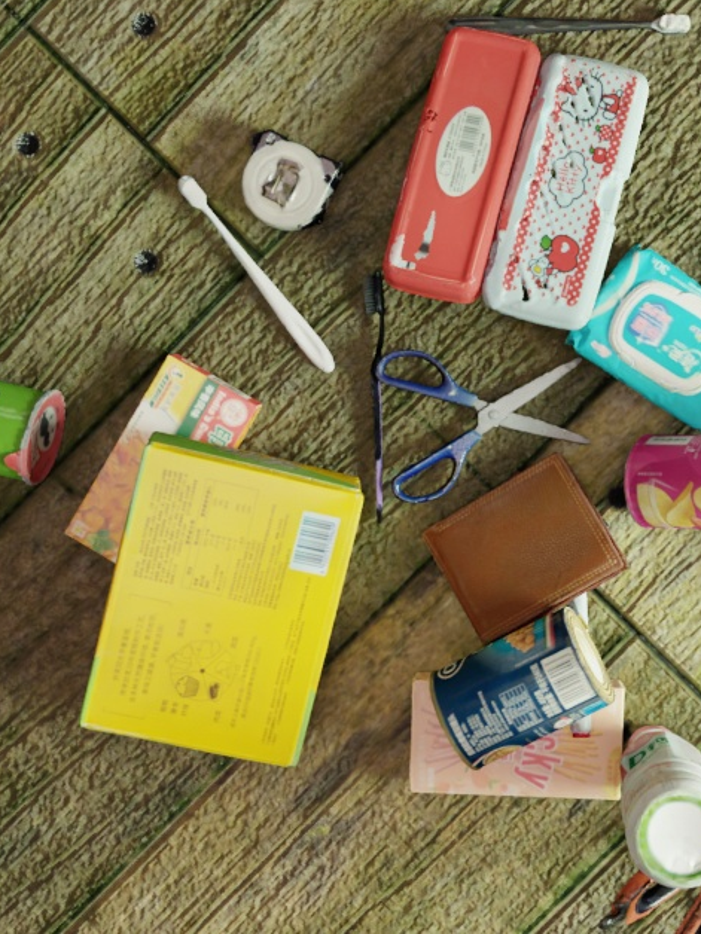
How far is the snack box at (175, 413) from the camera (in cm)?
101.4
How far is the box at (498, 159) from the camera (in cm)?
97.6
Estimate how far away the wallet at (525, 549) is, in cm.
99.4
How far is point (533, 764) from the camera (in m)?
0.999
